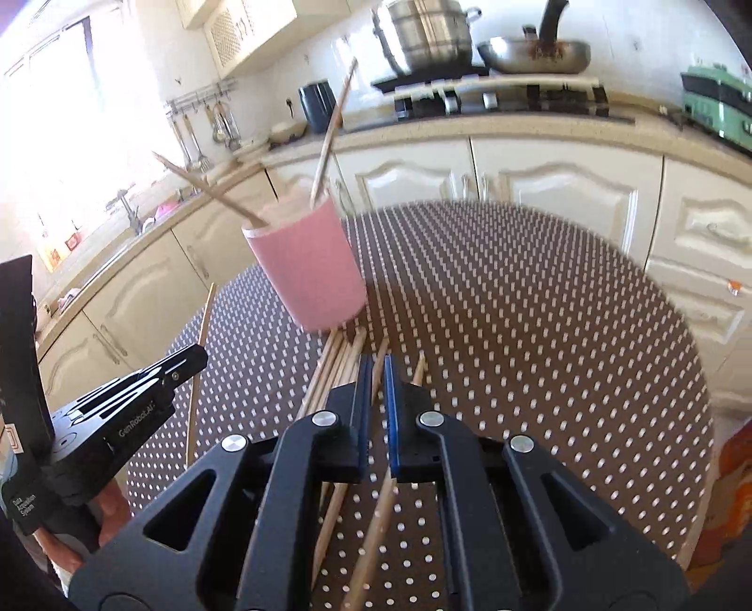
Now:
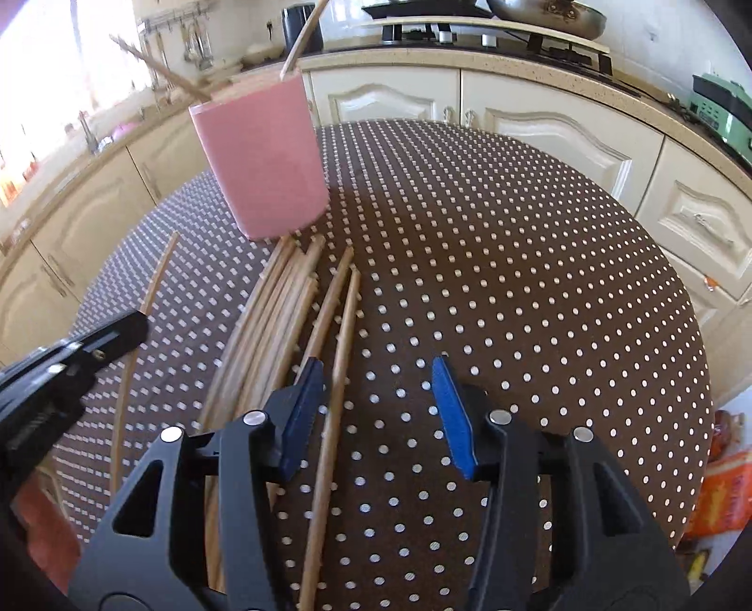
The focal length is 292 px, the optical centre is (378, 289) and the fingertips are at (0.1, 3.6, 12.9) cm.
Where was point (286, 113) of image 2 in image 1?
[325, 231]
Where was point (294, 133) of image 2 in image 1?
[333, 246]
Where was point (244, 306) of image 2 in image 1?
[307, 388]
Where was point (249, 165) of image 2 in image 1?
[299, 274]
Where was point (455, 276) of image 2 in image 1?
[469, 353]
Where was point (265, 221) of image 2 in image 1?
[316, 316]
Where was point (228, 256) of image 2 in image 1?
[288, 346]
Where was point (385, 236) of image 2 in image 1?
[413, 324]
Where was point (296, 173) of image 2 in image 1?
[338, 278]
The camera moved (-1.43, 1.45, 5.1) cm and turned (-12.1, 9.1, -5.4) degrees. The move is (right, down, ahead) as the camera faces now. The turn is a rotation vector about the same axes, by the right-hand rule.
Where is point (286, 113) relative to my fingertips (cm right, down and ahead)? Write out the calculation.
Match in image 1: (325, 231)
Lens distortion: too large to triangulate
Estimated depth ≈ 14.8 cm
Right of the camera ≈ -5.6 cm
Down from the camera ≈ -10.8 cm
From the fingertips = (right, down, depth) − fingertips = (-5.6, -10.8, 14.8) − (0.1, 3.6, 12.9) = (-5.7, -14.4, 1.9) cm
Between the fingers? no
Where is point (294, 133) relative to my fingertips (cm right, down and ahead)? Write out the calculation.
Match in image 1: (333, 246)
Lens distortion: too large to triangulate
Estimated depth ≈ 16.1 cm
Right of the camera ≈ -5.4 cm
Down from the camera ≈ -9.9 cm
From the fingertips = (right, down, depth) − fingertips = (-5.4, -9.9, 16.1) − (0.1, 3.6, 12.9) = (-5.5, -13.5, 3.2) cm
Between the fingers? no
